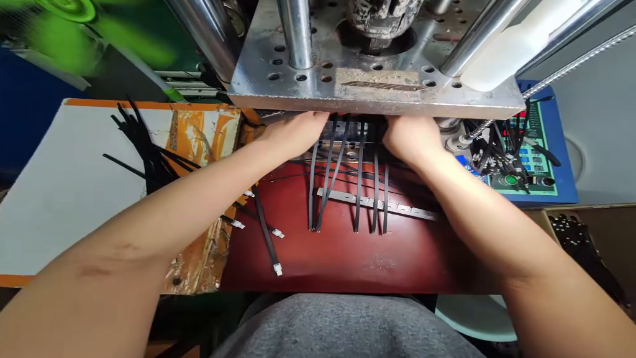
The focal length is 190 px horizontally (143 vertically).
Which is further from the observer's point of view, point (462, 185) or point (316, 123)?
point (316, 123)

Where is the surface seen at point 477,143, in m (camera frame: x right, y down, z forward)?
(0.341, -0.101, 0.392)

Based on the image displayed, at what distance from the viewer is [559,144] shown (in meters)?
0.413

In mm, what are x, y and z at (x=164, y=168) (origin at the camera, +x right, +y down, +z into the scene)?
(-258, -24, 347)

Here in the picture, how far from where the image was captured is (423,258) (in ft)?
0.935

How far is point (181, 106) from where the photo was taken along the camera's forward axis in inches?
15.02

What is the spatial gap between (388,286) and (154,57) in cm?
100.5

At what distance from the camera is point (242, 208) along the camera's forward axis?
1.053 ft

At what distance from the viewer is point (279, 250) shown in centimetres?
29.5

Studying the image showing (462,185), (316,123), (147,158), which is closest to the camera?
(462,185)

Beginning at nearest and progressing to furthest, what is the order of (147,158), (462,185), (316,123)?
(462,185) < (316,123) < (147,158)

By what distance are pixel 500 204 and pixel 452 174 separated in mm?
67

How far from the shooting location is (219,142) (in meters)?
0.357

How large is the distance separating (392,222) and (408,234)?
0.111ft

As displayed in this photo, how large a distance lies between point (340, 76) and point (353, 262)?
0.313m

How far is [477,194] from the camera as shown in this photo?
21.6 centimetres

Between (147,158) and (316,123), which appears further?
(147,158)

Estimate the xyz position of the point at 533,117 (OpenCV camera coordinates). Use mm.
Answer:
(507, -192, 426)

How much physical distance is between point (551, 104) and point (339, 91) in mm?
605

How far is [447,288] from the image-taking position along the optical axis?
27.7 centimetres

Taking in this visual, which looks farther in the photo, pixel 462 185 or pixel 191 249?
pixel 191 249

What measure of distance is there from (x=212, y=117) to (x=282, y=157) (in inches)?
8.05

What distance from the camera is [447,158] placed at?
0.801 feet
